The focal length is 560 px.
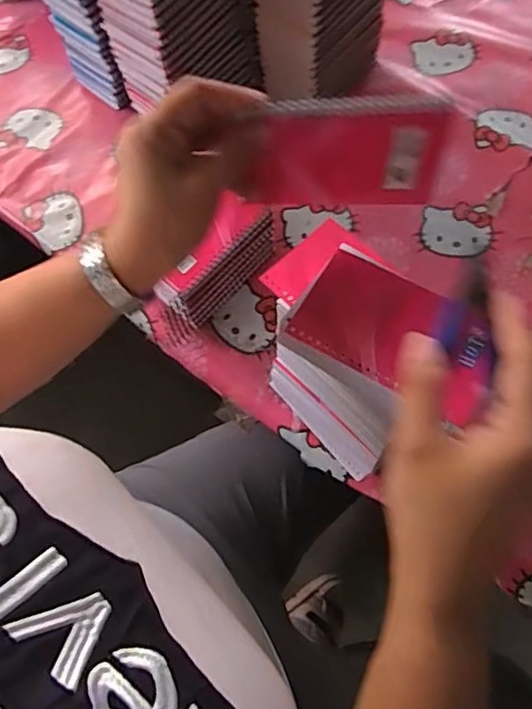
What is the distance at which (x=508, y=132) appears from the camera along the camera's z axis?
0.68 metres

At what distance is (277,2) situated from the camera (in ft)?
1.92

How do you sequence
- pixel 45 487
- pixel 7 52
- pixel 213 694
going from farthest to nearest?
pixel 7 52 > pixel 45 487 > pixel 213 694

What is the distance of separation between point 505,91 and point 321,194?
470 millimetres

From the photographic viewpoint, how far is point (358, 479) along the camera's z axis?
1.787 ft

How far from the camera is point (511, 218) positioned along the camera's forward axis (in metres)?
0.64

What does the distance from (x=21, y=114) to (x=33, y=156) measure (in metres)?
0.07

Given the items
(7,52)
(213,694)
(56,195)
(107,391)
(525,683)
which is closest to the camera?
(213,694)

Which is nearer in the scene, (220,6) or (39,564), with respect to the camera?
(39,564)

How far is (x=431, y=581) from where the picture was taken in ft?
0.86

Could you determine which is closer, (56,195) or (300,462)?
(300,462)

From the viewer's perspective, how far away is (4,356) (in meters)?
0.36

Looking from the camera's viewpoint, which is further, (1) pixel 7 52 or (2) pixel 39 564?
(1) pixel 7 52

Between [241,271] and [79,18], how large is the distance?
33.9cm

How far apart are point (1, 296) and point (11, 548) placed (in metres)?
0.18

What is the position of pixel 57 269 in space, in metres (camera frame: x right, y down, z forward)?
(-0.133, -0.054, 0.356)

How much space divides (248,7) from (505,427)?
584 millimetres

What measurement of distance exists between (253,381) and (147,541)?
0.30 meters

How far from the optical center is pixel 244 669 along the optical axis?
268mm

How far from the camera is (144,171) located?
1.053 ft

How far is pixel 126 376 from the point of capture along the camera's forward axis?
4.418 feet

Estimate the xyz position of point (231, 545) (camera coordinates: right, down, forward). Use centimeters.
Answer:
(-3.3, 18.2, 53.5)

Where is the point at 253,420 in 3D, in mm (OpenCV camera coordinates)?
(-14, 73, 615)
